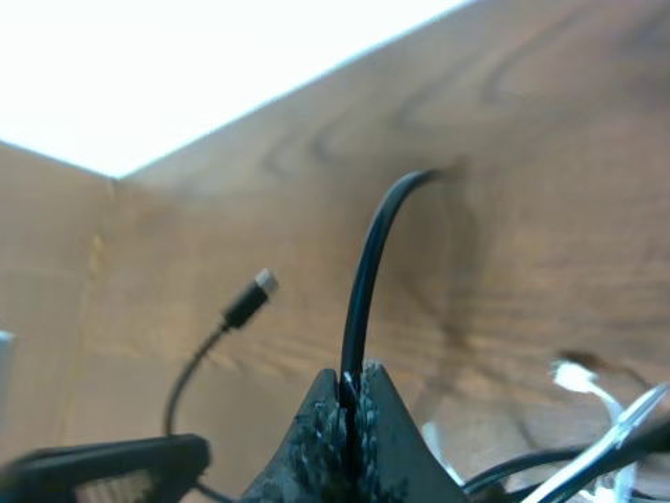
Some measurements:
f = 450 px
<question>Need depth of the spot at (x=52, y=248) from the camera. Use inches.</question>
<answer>~33.6 inches</answer>
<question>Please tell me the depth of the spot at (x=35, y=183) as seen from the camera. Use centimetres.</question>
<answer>~84.0 centimetres</answer>
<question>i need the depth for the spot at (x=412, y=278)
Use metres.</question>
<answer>~0.385 metres</answer>
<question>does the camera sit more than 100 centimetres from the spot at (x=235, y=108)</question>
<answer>no</answer>
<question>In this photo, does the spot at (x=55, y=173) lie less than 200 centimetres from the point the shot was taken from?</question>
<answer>yes</answer>
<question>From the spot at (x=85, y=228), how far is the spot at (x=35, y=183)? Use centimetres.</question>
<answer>~11.7 centimetres</answer>
